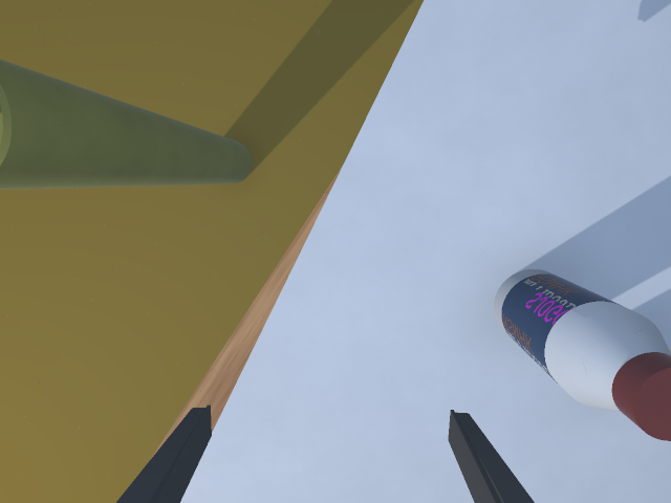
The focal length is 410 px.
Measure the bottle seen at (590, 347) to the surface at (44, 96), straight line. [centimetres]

36.0 centimetres

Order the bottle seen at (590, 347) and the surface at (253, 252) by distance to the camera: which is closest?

The bottle seen at (590, 347)

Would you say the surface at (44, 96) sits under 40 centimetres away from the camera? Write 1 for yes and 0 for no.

1

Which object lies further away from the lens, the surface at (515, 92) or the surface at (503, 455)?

The surface at (503, 455)

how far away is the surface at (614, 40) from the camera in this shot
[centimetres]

24.7 centimetres

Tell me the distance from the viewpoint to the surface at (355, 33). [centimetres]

81.5 centimetres

